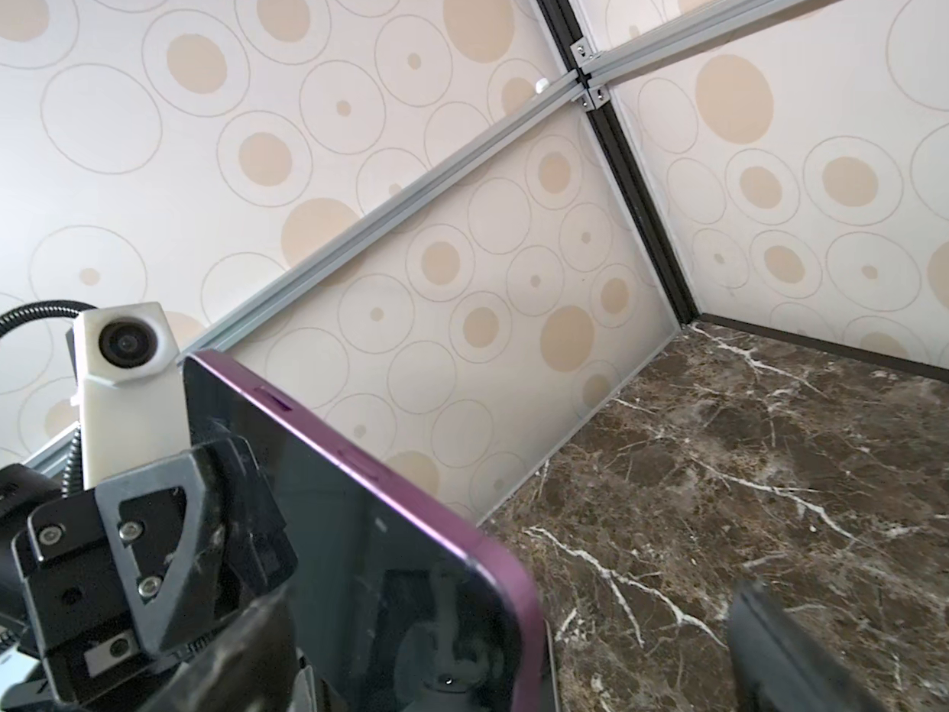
The left-right offset of the magenta-edged phone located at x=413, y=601 with respect to the end effector is 20 mm to the left.
